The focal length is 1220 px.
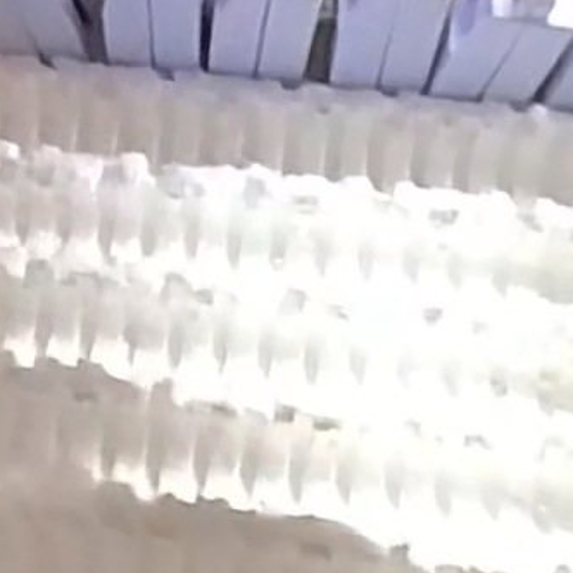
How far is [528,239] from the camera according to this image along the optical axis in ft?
0.930

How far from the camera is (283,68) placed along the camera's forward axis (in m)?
0.290

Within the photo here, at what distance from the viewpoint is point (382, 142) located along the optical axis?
300mm

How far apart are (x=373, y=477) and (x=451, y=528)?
19mm

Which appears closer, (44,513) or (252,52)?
(44,513)

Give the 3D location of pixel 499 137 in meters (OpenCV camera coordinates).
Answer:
(0.050, -0.036, 0.295)

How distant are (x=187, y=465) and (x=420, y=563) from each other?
0.054m

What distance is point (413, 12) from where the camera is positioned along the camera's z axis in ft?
0.885

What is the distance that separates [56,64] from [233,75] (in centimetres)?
4.4

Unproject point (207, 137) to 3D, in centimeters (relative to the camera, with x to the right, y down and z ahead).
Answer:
(-1.9, -3.7, 29.9)

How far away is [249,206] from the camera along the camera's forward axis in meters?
0.285

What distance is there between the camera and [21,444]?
0.892 feet

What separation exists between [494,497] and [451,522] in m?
0.011

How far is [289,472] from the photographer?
0.885 ft

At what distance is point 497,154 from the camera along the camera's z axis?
29.7 centimetres

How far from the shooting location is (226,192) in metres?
0.283

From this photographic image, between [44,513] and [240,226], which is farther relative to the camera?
[240,226]

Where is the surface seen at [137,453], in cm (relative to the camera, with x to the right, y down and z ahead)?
(-3.3, 3.7, 27.0)

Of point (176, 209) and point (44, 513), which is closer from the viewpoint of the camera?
point (44, 513)
